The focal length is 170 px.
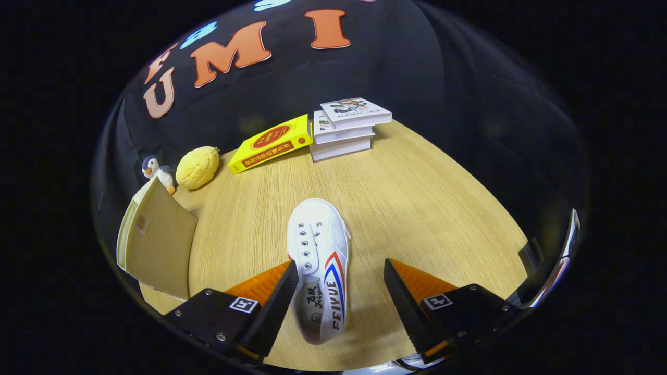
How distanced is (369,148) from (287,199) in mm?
252

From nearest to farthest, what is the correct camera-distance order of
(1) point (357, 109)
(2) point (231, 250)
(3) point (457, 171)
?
(2) point (231, 250), (3) point (457, 171), (1) point (357, 109)

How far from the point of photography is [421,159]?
0.358 meters

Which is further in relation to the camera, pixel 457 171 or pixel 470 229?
pixel 457 171

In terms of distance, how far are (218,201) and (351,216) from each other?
345 mm

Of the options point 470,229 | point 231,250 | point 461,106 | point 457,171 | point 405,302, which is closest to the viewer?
point 405,302

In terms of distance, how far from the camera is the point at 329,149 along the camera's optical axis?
0.400 meters

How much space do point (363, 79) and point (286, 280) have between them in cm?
75.9

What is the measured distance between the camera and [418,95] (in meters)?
0.594

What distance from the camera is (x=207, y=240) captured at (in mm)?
266

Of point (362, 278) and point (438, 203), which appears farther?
point (438, 203)

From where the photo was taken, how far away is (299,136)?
0.392m

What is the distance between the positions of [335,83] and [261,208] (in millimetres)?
600

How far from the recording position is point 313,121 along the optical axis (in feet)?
1.640

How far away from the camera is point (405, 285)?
0.095 m

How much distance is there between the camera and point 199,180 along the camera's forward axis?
39.9 cm

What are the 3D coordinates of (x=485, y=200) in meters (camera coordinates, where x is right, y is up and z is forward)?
(0.280, -0.014, 0.237)

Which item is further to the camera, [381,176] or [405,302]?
[381,176]

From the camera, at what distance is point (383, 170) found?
1.147ft

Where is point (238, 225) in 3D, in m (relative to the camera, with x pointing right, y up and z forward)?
(-0.196, -0.070, 0.288)

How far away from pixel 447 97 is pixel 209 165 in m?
1.057

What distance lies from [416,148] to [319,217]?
33.6cm

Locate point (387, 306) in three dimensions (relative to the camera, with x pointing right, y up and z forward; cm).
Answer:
(5.5, -14.7, 14.9)
